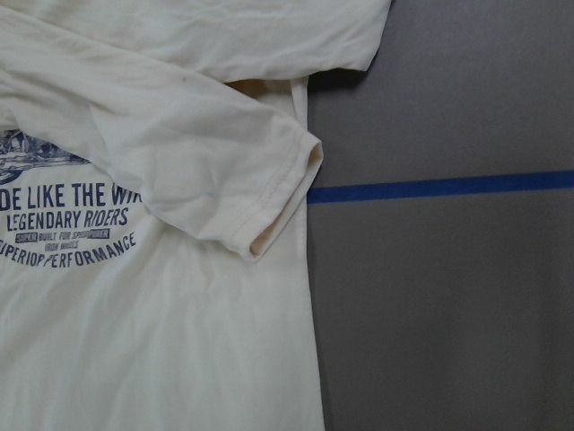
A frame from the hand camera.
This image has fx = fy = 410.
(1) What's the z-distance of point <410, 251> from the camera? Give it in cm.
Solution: 25.0 cm.
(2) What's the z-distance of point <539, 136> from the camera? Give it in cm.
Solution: 23.7 cm.
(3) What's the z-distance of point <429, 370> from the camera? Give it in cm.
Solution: 24.4 cm.
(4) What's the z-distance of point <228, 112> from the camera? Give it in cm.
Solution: 27.6 cm.
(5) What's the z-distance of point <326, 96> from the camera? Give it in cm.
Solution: 26.6 cm.
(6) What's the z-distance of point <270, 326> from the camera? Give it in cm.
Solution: 26.5 cm.
